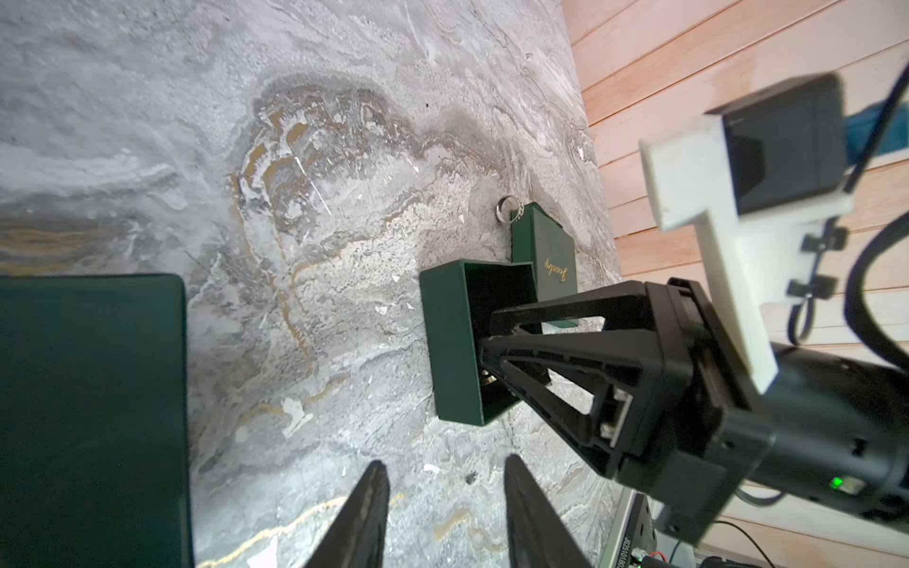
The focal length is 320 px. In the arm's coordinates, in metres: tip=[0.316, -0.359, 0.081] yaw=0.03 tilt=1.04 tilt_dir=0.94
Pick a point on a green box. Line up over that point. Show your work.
Green box: pixel (541, 241)
Where the gripper would land: (339, 445)
Offset right in the picture ≈ 0.155 m
Offset up in the picture ≈ 0.131 m
Picture right, in the arm's axes = (cos(yaw), sin(yaw)) = (cos(0.03), sin(0.03)) = (1.000, 0.030)
Picture up, in the arm's axes = (-sin(yaw), cos(yaw)) = (-0.030, 1.000)
Move = offset right × picture right + offset up × picture up = 0.155 × (1.000, 0.030) + 0.131 × (-0.030, 1.000) = (0.151, 0.136) m
Goal = tip + move = (0.316, -0.359) + (0.151, 0.136) = (0.467, -0.223) m
Length of the move = √(0.151² + 0.136²) = 0.203 m
Already lined up (within 0.02 m)? 0.203 ≥ 0.02, so no
